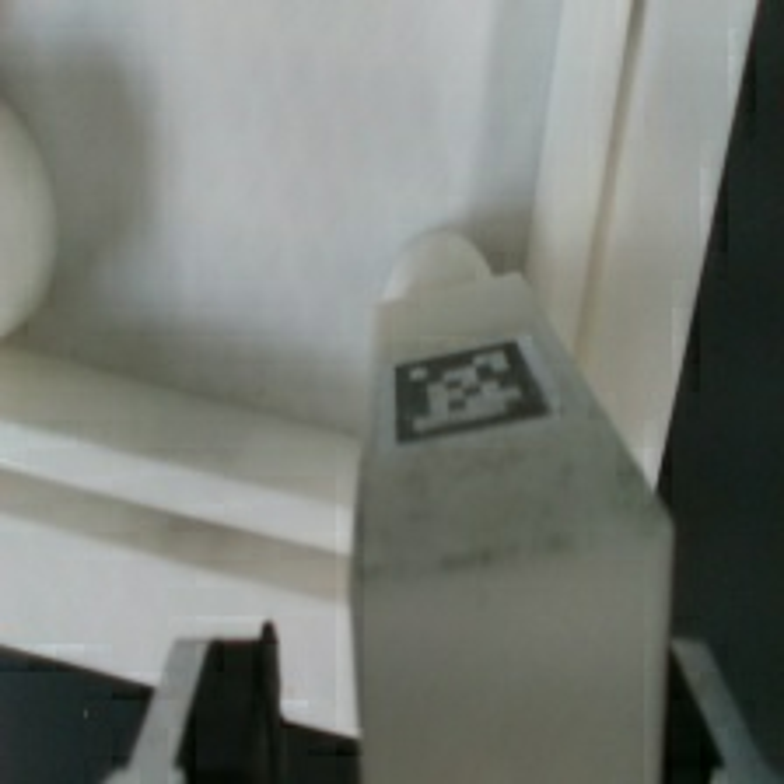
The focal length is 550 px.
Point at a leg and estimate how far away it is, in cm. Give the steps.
Pixel: (491, 491)
Edges: (358, 507), (659, 507)
Size in pixels = 659 - 358 = 301 px
True size: about 3.2 cm
Distance from the camera = focal length * true size / size in pixels = 550 * 3.2 / 301 = 5.8 cm
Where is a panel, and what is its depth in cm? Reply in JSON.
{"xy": [246, 211], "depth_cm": 14.1}
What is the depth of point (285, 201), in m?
0.141
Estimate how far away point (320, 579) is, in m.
0.132
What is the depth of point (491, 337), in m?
0.095
